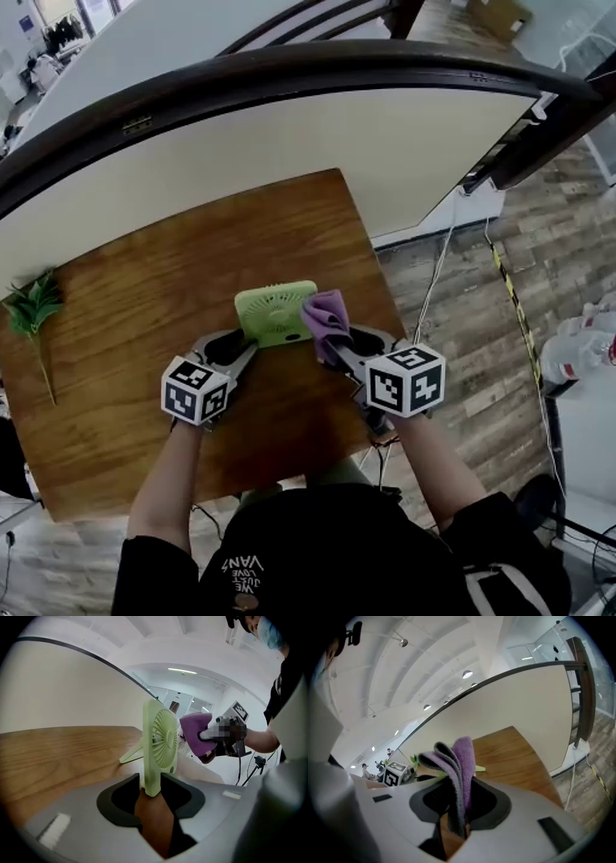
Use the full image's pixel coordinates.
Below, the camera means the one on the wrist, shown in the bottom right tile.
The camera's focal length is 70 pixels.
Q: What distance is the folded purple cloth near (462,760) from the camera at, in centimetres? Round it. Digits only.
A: 10
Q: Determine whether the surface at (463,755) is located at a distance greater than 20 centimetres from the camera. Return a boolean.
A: false
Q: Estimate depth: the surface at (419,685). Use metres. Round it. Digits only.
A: 3.08
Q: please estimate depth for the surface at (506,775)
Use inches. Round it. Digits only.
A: 7
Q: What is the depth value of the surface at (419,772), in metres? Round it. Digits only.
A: 0.47
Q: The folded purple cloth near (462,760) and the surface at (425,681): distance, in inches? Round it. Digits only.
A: 189
